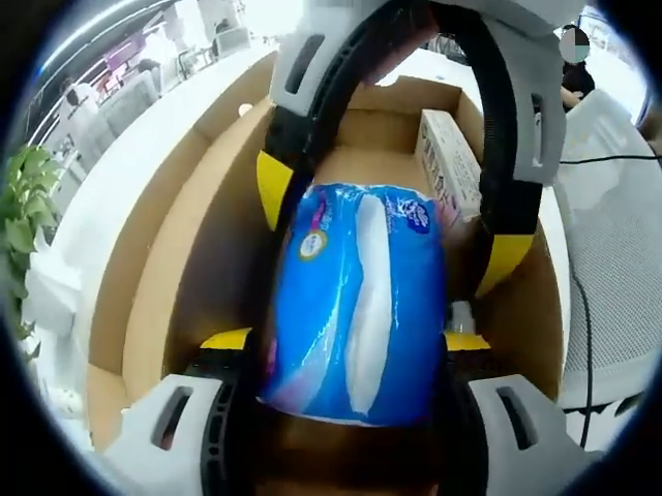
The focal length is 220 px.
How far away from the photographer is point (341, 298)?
0.301ft

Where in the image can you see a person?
(574, 71)

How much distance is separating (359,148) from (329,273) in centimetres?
16.7

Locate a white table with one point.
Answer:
[114, 196]

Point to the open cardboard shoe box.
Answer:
(176, 258)

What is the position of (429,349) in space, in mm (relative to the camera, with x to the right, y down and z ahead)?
(41, 51, 86)

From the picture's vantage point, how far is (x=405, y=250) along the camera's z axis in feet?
0.34

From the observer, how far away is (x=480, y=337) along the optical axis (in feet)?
0.28

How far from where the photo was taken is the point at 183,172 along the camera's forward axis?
19.0 cm

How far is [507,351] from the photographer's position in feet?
0.27

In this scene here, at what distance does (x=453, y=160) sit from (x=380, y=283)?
0.10 metres

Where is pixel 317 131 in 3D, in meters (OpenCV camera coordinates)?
(-0.009, -0.042, 0.078)

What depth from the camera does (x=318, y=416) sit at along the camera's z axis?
0.237 feet

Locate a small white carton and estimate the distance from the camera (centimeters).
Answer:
[447, 159], 12.6 centimeters

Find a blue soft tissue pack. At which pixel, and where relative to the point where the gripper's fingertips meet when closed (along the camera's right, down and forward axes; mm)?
[356, 301], offset (9, -24, -33)

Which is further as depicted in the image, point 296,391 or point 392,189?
point 392,189

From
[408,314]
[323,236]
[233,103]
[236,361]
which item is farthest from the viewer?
[233,103]

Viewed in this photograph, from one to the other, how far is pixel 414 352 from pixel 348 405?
37 millimetres

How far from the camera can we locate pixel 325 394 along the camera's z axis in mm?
73

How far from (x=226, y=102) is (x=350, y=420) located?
29.0 cm

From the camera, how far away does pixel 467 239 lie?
11.8cm

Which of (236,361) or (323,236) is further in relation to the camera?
(323,236)
